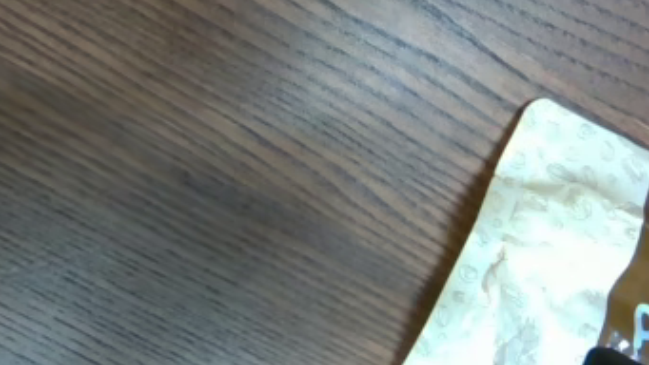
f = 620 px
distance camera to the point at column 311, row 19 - 0.18 m.
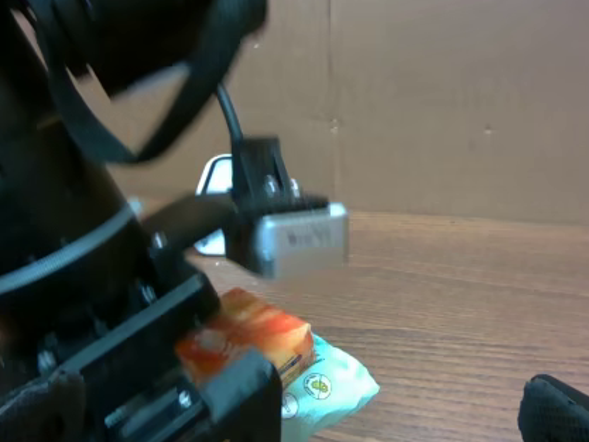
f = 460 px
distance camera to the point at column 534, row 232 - 0.55 m.
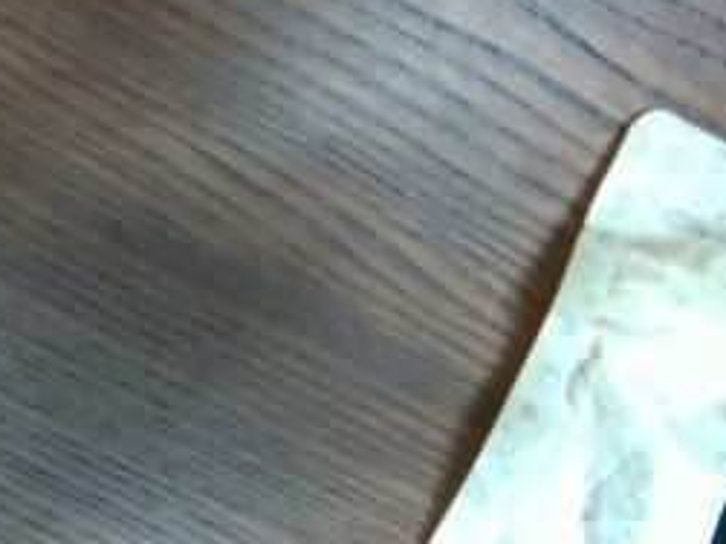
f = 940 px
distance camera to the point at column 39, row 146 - 0.18 m.
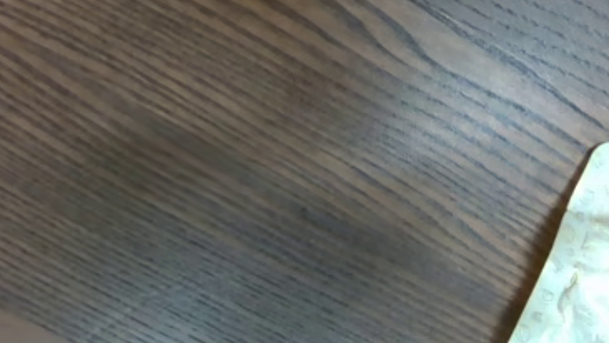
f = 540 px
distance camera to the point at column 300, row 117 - 0.18 m.
